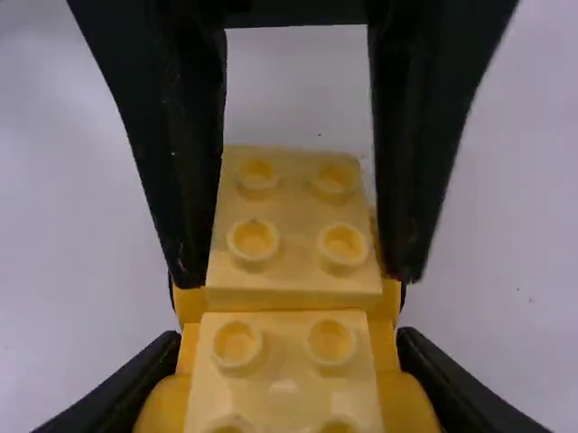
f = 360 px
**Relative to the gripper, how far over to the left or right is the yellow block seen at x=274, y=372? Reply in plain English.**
In the left-right direction, the yellow block seen at x=274, y=372 is displaced from the claw by 3 millimetres to the left.

